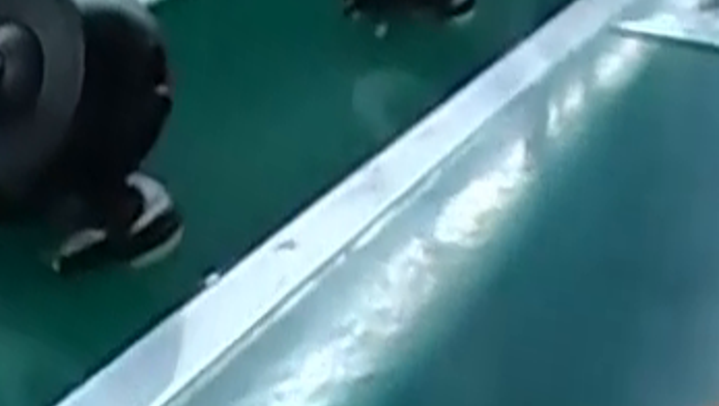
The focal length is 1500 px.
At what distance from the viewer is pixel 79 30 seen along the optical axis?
71.1 cm

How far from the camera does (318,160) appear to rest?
1320 mm

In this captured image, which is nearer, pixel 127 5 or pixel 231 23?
pixel 127 5

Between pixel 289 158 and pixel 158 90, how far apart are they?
612mm

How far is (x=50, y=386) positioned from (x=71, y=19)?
0.187 meters

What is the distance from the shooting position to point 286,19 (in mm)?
1313

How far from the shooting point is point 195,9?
140.0 centimetres

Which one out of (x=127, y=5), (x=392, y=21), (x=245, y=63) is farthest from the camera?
(x=245, y=63)

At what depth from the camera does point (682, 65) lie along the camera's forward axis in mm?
1069

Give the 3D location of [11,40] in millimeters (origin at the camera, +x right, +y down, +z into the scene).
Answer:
(-164, -77, 717)

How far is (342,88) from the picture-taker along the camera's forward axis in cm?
125.3

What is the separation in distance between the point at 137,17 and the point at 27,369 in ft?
0.639

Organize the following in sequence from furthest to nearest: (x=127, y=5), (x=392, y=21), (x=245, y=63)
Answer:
(x=245, y=63) > (x=392, y=21) > (x=127, y=5)

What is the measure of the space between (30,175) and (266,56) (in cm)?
60.6

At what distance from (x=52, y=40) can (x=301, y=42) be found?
60.5 centimetres

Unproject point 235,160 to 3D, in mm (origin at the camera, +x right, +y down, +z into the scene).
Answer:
(-114, -39, 1384)

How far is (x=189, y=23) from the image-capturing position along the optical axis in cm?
140.6

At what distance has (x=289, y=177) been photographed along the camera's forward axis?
134.8 centimetres

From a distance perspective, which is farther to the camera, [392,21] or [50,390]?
[392,21]

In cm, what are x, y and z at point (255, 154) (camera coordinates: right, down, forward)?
(-9.3, -4.4, 135.6)

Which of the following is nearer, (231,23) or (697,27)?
(697,27)

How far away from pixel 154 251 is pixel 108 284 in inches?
1.23

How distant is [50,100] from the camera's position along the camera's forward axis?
0.725 meters
